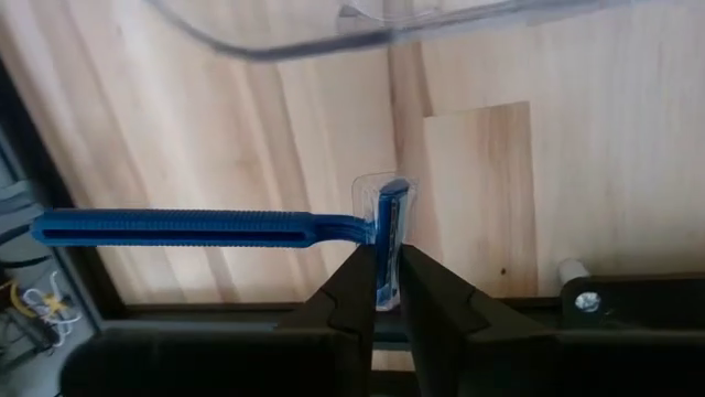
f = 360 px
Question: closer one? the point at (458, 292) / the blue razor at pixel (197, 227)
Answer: The point at (458, 292)

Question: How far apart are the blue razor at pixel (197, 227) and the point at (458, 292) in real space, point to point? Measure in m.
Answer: 0.074 m

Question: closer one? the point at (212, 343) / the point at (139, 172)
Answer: The point at (212, 343)

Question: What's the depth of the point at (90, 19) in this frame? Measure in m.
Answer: 0.192 m

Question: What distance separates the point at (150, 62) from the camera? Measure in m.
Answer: 0.192 m

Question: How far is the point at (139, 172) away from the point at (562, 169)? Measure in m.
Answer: 0.237 m

